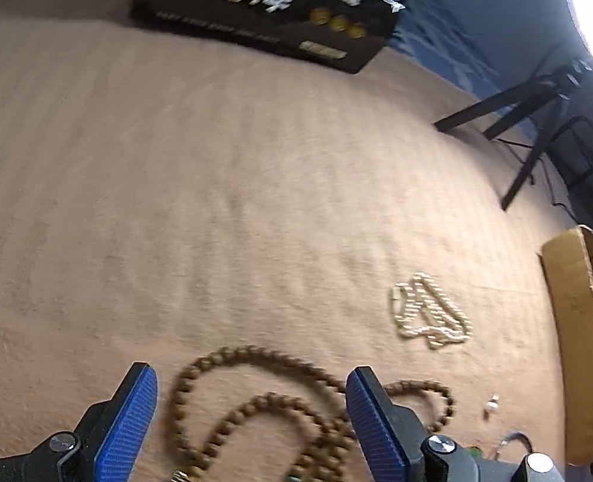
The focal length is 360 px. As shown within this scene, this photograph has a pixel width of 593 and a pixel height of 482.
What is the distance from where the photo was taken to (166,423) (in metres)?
0.14

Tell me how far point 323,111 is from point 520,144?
16.96 inches

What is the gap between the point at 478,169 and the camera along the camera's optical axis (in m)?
0.38

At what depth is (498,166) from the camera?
0.42 metres

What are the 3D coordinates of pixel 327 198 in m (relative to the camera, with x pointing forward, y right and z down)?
(0.242, 0.021, -0.028)

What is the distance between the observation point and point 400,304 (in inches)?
8.97

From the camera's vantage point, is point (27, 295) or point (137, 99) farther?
point (137, 99)

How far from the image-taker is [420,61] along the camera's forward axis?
19.85 inches

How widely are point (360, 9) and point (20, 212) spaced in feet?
1.03

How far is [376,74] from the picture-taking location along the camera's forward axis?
37.6cm

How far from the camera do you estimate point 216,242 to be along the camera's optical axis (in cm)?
19.0

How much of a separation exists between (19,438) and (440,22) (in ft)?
3.55

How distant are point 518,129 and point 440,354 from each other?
54.7 centimetres

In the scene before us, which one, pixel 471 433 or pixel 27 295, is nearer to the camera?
pixel 27 295

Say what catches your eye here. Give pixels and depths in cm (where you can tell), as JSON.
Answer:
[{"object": "tan blanket", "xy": [12, 260], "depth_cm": 13.5}, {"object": "long brown bead necklace", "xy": [269, 401]}]

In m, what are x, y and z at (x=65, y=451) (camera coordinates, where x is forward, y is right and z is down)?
(0.058, -0.050, 0.046)

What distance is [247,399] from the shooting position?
0.16 m

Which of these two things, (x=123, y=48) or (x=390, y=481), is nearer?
(x=390, y=481)
